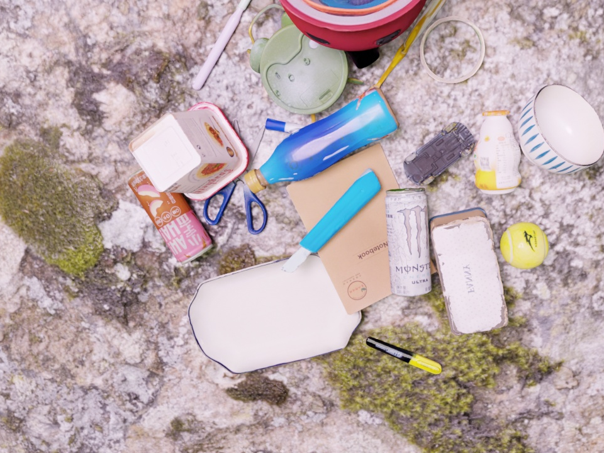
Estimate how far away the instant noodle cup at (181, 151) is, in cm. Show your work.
Edge pixels: (151, 183), (232, 126)
Physical size ≈ 13.4 cm
Size in pixels = √((232 - 151)² + (183 - 126)²) = 99 px
Focal length ≈ 580 px
Distance = focal length × physical size / size in pixels = 580 × 13.4 / 99 = 78.5 cm
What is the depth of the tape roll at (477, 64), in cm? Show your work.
Edge pixels: (452, 15), (452, 84)
Physical size ≈ 9.2 cm
Size in pixels = 84 - 15 = 69 px
Distance = focal length × physical size / size in pixels = 580 × 9.2 / 69 = 77.3 cm
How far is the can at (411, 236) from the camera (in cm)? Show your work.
Edge pixels: (404, 188), (410, 296)
Physical size ≈ 15.1 cm
Size in pixels = √((410 - 404)² + (296 - 188)²) = 108 px
Distance = focal length × physical size / size in pixels = 580 × 15.1 / 108 = 81.1 cm
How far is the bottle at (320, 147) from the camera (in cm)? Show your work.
Edge pixels: (246, 184), (389, 105)
Physical size ≈ 21.9 cm
Size in pixels = √((389 - 246)² + (184 - 105)²) = 163 px
Distance = focal length × physical size / size in pixels = 580 × 21.9 / 163 = 77.9 cm
